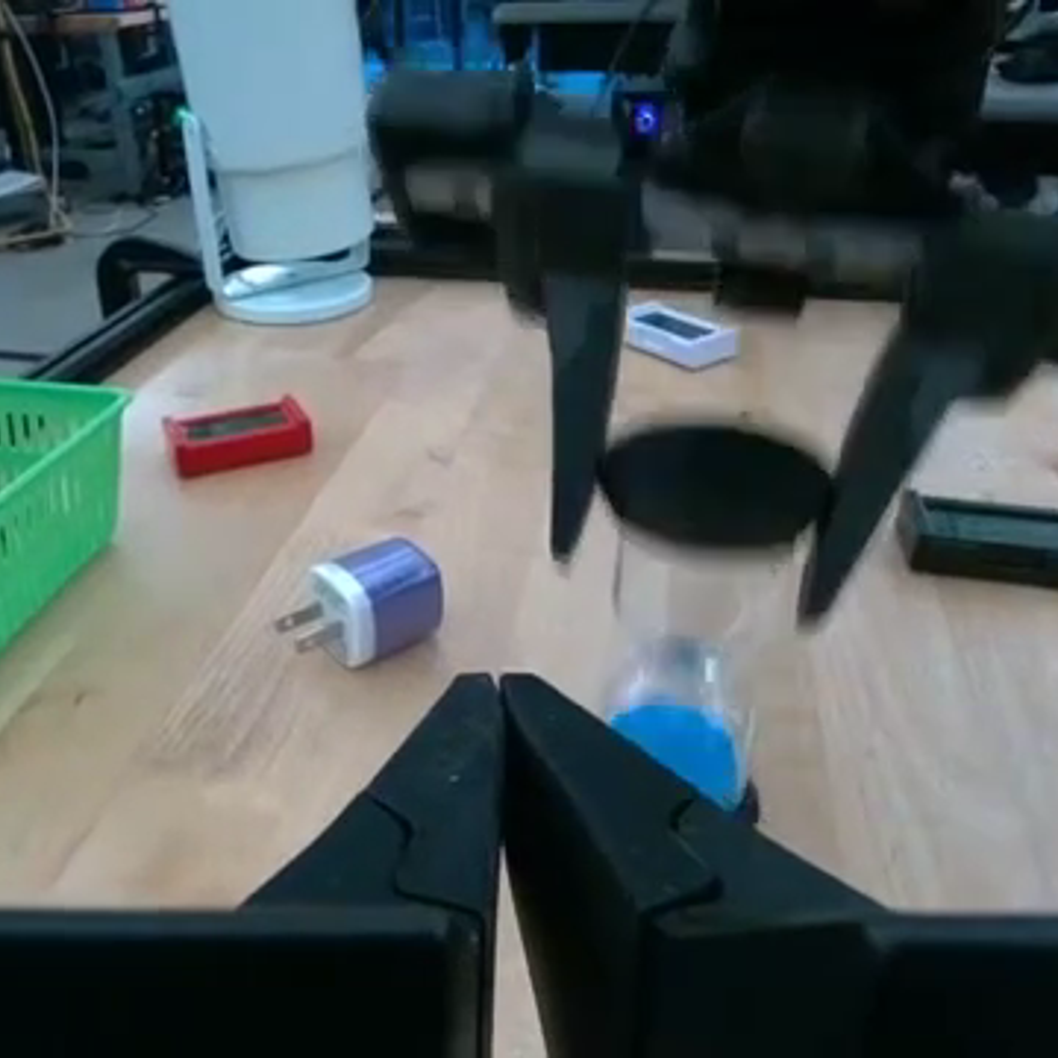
**Question:** If a scanner read the photo column by column starting from the left, which would it reach first: the red block at <239, 436> or the black block at <1006, 542>?
**Answer:** the red block

**Question:** Pushing the black block at <1006, 542> away from the purple plug: left or right, camera view?
**Answer:** right

**Question:** If you swept your eyes down from the top edge of the picture, which of the red block at <239, 436> or the purple plug would you come to first?
**Answer:** the red block

**Question:** Would the purple plug have a bigger row number than the red block at <239, 436> in an image array where row 0 is the top?
**Answer:** yes

